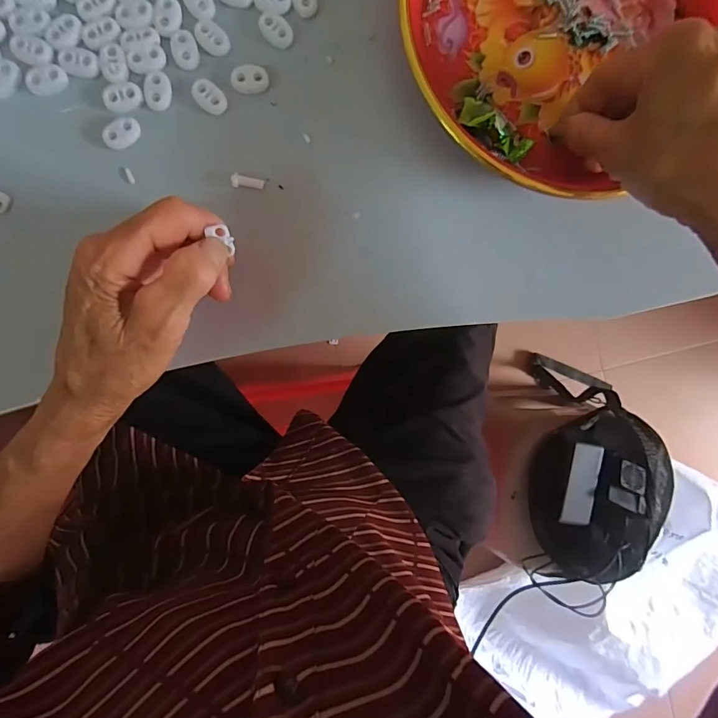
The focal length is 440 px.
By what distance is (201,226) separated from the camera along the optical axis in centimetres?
22.0

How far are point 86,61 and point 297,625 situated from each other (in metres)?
0.337

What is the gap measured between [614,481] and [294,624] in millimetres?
603

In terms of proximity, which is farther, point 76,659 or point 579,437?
point 579,437

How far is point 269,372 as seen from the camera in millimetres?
932

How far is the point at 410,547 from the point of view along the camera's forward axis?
0.398 meters

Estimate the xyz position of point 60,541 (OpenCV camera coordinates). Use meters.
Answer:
(-0.273, 0.167, 0.401)

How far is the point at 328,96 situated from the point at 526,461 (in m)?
0.613

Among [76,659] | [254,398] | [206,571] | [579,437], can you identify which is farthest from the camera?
[254,398]

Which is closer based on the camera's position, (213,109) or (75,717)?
(75,717)

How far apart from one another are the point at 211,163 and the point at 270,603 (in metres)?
0.258

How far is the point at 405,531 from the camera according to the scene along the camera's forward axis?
0.406m

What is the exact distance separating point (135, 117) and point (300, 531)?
280 millimetres

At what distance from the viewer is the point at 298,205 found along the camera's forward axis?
27.2 cm

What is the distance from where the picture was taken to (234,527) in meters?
0.316

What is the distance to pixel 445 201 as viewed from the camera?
278 millimetres

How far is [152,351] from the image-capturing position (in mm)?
211

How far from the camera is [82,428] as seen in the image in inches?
8.74

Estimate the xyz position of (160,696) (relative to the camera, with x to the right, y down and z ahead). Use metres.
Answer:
(-0.083, 0.141, 0.183)

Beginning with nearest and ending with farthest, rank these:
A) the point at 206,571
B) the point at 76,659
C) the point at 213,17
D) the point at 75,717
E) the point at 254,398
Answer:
the point at 75,717, the point at 76,659, the point at 213,17, the point at 206,571, the point at 254,398

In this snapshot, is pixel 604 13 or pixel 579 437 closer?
pixel 604 13

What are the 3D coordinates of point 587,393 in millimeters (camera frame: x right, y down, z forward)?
(426, 64, 817)

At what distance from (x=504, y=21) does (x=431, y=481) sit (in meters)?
0.376
